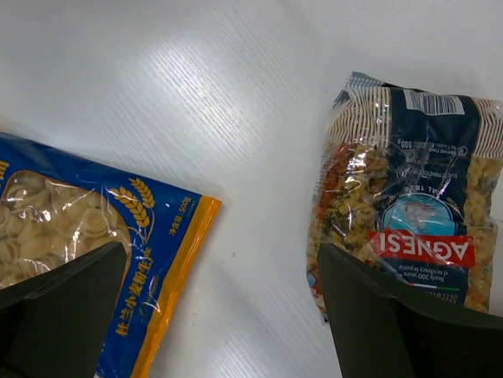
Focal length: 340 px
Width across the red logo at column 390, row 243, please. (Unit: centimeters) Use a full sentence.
From the image, the width of the red logo at column 390, row 243 is estimated at 1.9 cm.
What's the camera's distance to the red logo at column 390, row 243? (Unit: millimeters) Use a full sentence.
Measured from the camera, the red logo at column 390, row 243 is 238 mm away.
